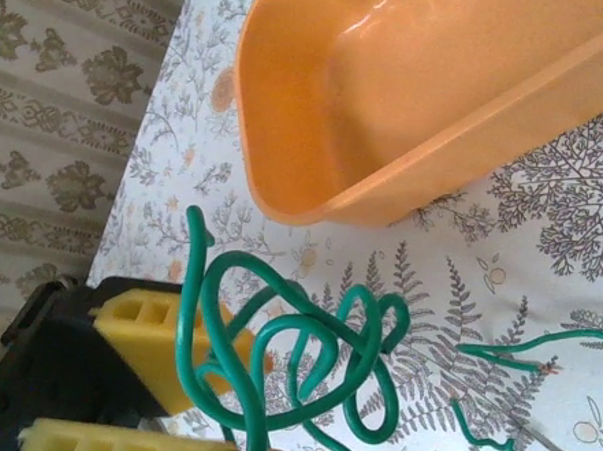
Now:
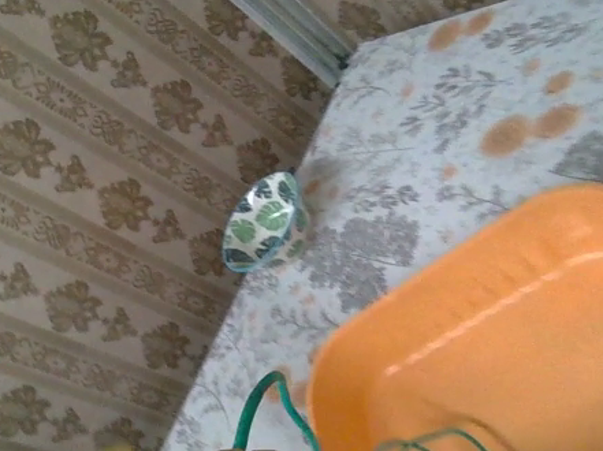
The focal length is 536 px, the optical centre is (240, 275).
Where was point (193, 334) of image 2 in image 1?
[144, 61]
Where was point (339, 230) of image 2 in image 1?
out of view
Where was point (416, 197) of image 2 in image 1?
out of view
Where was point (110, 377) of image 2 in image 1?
[54, 115]
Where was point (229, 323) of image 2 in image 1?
[176, 35]
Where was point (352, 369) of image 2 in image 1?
[292, 33]
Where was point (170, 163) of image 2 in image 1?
out of view
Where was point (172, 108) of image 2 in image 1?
out of view
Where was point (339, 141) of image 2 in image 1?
out of view
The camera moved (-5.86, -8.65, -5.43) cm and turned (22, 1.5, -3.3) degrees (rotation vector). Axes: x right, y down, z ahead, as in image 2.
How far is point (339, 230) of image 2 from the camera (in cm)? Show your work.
In image 1: out of view, so can't triangulate
Depth by eye: about 56.0 cm
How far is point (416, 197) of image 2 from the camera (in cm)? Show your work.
In image 1: out of view, so can't triangulate
Depth by eye: about 49.4 cm
